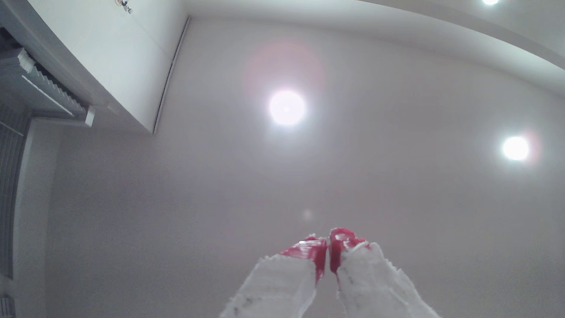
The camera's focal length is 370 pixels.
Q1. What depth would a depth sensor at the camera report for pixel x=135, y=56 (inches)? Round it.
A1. 13 inches

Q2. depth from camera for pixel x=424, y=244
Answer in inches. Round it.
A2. 13 inches

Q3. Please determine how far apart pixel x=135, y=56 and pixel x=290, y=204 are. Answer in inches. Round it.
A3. 8 inches

